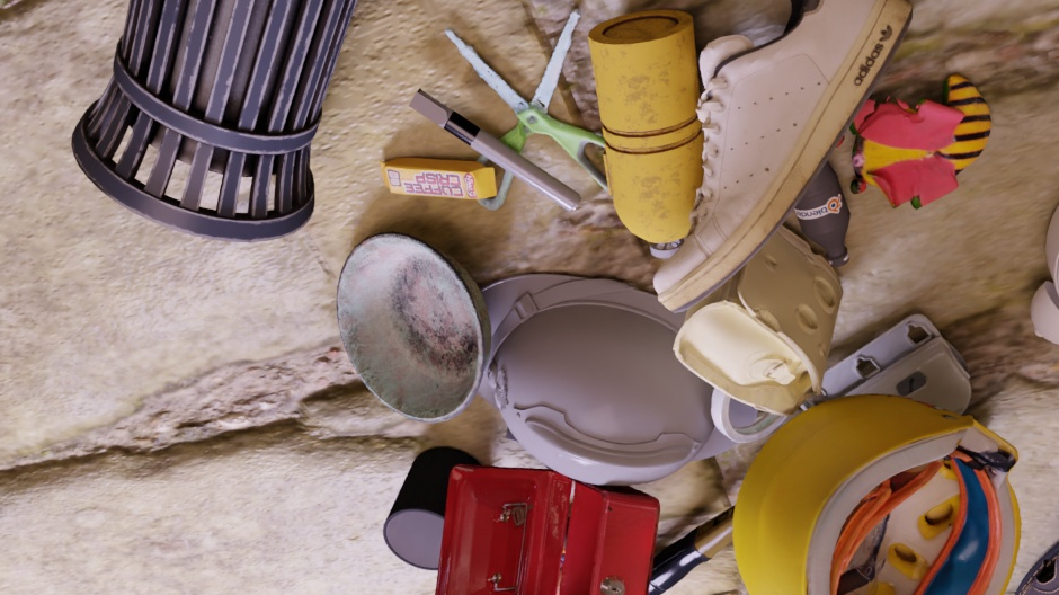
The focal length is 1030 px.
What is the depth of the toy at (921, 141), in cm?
70.4
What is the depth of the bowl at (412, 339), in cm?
84.1
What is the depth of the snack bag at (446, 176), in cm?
78.6
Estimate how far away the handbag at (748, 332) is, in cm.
75.8
